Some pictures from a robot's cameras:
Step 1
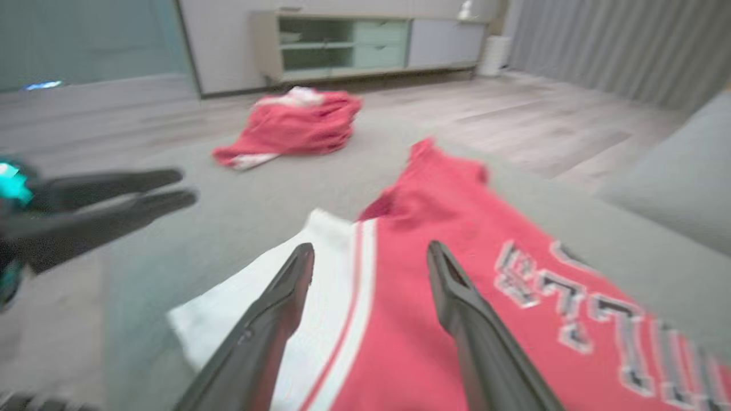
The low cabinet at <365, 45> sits 1912 mm from the camera.
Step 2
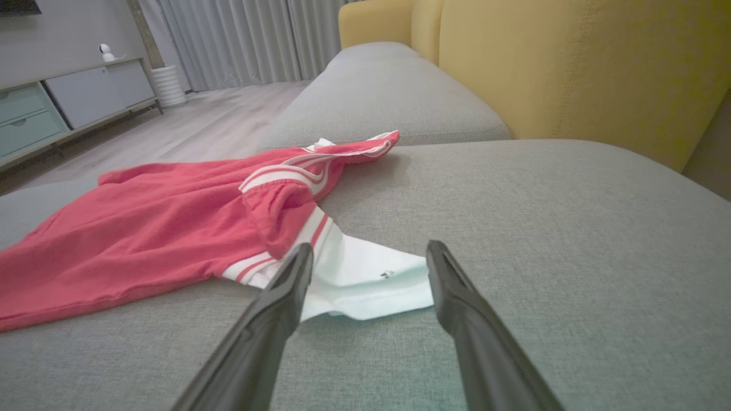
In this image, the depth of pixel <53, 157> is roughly 1873 mm.
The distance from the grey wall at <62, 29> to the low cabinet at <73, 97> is 776 mm.
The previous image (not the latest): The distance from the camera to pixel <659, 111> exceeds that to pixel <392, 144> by 1855 mm.
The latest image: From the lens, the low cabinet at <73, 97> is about 1758 mm away.
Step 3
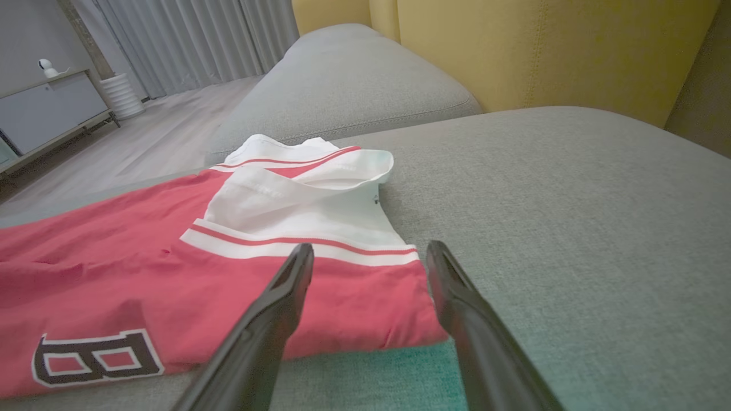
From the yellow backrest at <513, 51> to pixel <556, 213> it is 396 mm.
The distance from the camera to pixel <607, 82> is 418 mm.
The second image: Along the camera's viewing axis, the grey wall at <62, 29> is 1960 mm out.
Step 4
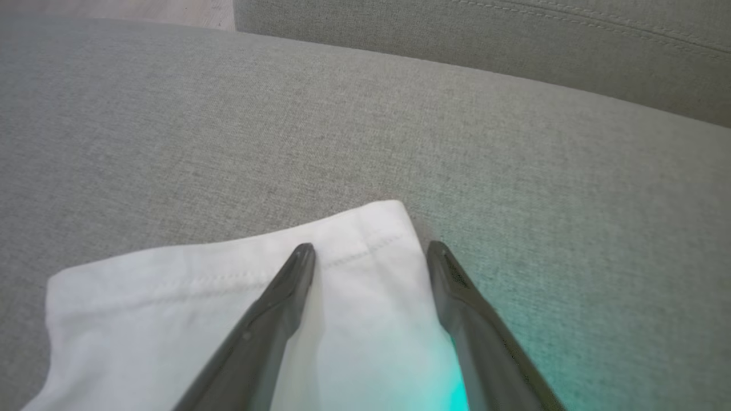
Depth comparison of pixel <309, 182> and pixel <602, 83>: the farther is pixel <602, 83>.
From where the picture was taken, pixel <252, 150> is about 115 mm away.
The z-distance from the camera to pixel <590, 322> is 85 mm.
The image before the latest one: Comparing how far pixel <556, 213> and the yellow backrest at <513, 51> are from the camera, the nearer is pixel <556, 213>.
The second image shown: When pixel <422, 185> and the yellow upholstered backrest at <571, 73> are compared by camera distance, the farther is the yellow upholstered backrest at <571, 73>.
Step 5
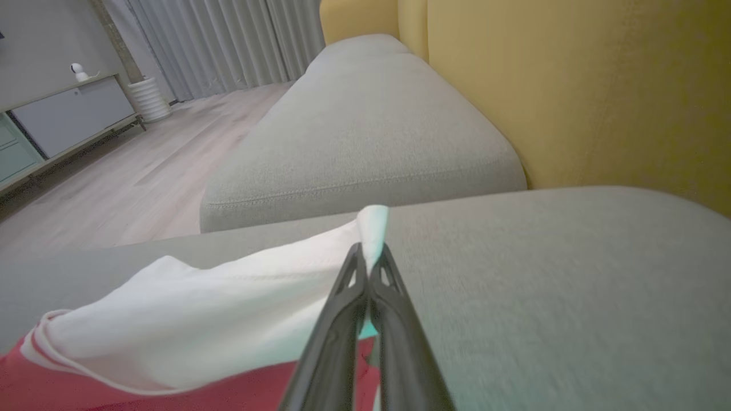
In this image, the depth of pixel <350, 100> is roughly 663 mm.
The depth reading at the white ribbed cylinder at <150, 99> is 2578 mm.
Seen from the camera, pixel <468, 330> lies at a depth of 167 mm.
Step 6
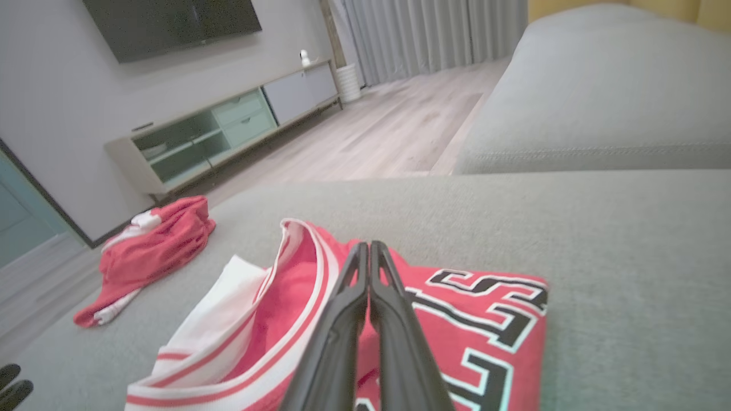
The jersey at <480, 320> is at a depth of 136 mm.
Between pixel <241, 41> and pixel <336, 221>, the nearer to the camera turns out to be pixel <336, 221>.
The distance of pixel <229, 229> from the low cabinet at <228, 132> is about 1863 mm.
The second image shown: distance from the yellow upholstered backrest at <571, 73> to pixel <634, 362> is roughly 486 mm
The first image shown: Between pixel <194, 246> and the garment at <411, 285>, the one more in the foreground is the garment at <411, 285>.
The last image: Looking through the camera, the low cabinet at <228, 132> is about 1962 mm away.
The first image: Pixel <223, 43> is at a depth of 1730 mm.
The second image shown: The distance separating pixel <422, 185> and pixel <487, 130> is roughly 358 mm.
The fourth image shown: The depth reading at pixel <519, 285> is 91 mm.
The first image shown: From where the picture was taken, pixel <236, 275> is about 213 mm away.
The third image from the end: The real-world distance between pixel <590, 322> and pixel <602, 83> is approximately 238 mm.
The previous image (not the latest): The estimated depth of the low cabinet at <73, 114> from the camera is 1833 mm.
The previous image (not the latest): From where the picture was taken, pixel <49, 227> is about 1270 mm away.
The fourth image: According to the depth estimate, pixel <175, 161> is 115 mm from the camera.
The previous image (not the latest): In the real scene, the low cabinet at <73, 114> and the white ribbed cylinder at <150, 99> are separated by 860 mm, point to point.
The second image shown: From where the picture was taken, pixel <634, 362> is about 140 mm away.
